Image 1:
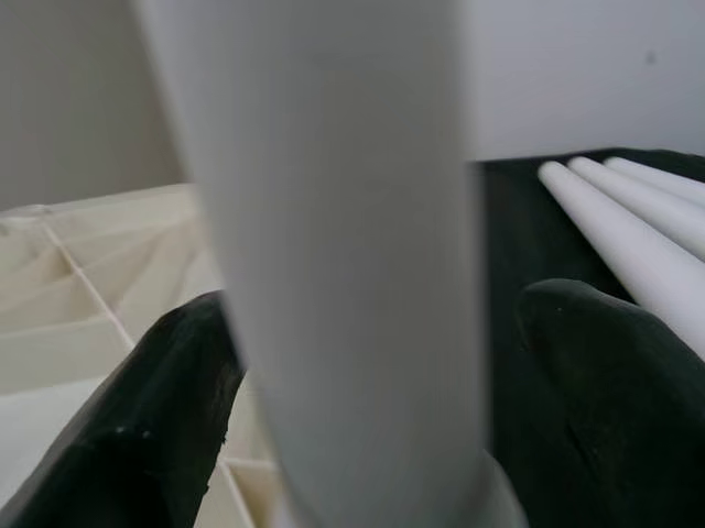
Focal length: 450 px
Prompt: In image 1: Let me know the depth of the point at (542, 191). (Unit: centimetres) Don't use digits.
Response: Forty-eight centimetres

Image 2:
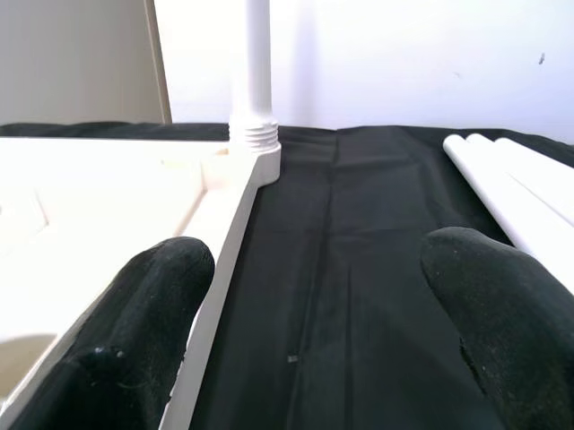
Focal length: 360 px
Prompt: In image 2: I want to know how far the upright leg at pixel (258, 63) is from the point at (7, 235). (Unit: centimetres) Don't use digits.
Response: Twenty-six centimetres

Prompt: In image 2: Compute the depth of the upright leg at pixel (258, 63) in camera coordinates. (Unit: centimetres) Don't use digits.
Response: Thirty-six centimetres

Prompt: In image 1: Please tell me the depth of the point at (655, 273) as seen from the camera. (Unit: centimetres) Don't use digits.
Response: Twenty-five centimetres

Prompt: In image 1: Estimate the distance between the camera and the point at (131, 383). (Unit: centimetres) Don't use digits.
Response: Six centimetres

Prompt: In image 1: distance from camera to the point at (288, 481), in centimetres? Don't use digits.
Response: Nine centimetres

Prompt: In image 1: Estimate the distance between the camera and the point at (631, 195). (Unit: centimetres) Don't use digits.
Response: Thirty-seven centimetres

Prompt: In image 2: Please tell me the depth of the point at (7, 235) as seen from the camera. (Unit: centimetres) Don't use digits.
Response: Twenty-seven centimetres

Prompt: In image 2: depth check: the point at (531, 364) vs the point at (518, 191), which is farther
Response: The point at (518, 191)

